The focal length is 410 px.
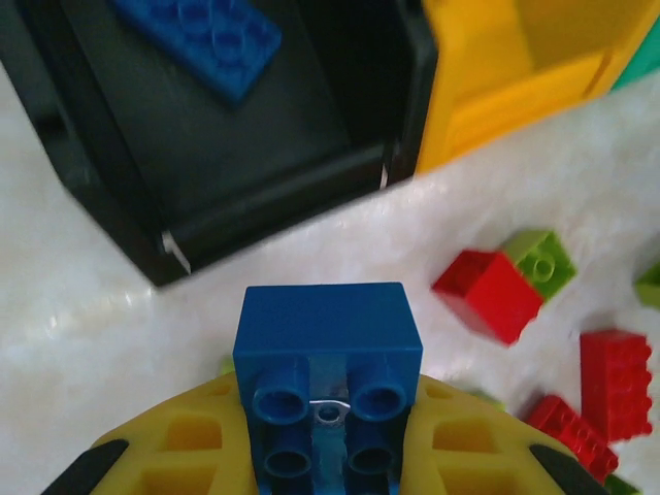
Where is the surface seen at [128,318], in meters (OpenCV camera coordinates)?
(-0.089, 0.031, 0.184)

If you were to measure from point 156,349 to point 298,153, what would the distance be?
4.52 inches

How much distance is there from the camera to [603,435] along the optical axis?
24.5 cm

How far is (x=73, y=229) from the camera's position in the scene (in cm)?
17.6

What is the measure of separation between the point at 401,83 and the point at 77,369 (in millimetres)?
182

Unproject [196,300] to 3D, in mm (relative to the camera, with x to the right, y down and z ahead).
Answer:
(-60, 24, 192)

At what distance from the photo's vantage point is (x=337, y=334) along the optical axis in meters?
0.070

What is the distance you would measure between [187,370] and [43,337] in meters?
0.063

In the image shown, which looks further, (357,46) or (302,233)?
(302,233)

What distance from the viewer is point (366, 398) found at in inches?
2.78

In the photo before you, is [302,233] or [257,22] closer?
[257,22]

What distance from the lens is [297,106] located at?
0.197 m

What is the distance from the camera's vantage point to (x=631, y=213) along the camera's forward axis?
0.261 metres

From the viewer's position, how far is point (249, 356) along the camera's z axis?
0.066 metres

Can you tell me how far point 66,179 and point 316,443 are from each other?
0.093m

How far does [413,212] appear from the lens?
0.720 feet

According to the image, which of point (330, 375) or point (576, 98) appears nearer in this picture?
point (330, 375)

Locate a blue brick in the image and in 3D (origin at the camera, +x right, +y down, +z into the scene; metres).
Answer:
(328, 340), at (0.001, 0.015, 0.069)
